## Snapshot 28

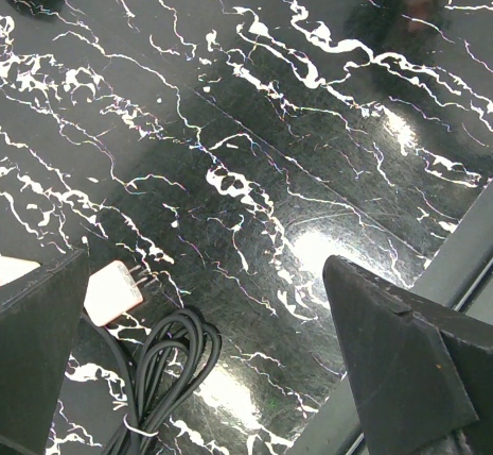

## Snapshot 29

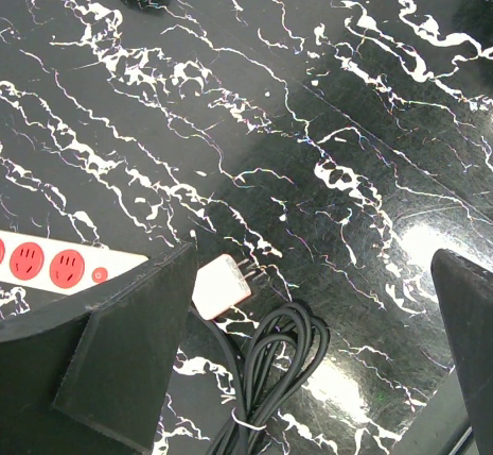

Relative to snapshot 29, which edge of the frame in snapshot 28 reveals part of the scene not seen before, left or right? right
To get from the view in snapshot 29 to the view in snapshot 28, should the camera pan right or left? right
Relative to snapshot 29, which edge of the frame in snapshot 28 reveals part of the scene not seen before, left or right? right
